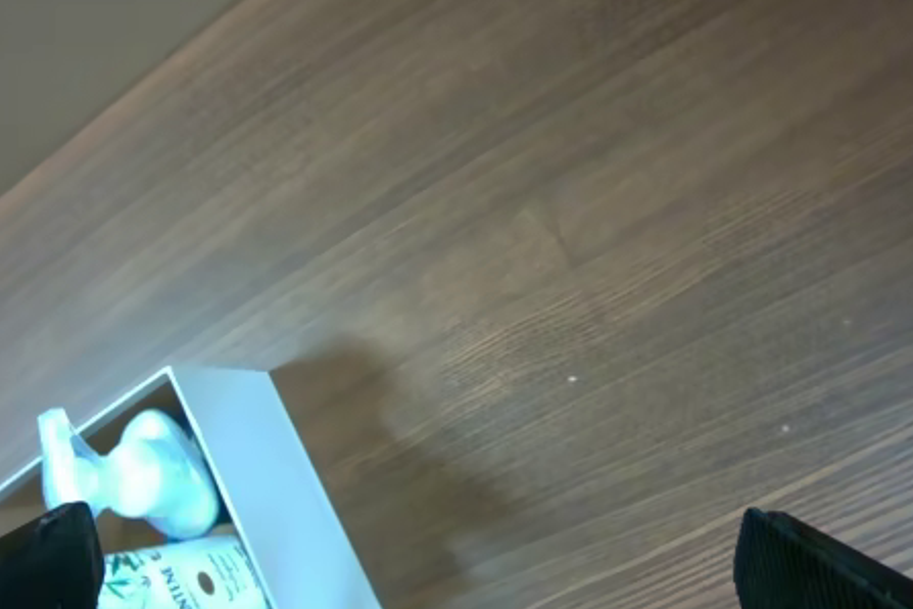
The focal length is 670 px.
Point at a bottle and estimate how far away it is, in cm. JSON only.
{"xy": [148, 481], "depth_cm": 35.2}
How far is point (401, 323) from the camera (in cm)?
45.3
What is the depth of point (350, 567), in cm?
42.7
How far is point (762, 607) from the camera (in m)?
0.09
